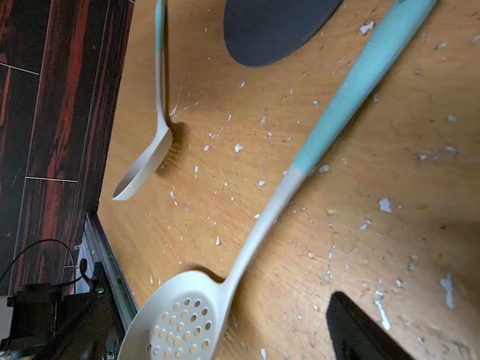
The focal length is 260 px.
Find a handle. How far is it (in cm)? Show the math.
Position in the image: (407, 14)
Edge pixels: (361, 52), (386, 71)
Apparent span = √((386 - 361)² + (71 - 52)²) = 31 px
Real span ≈ 1.5 cm
Depth = focal length · real span / apparent span = 260 · 1.5 / 31 = 12.6 cm
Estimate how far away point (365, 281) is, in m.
0.129
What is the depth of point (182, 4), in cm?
35.4
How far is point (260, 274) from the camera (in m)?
0.184
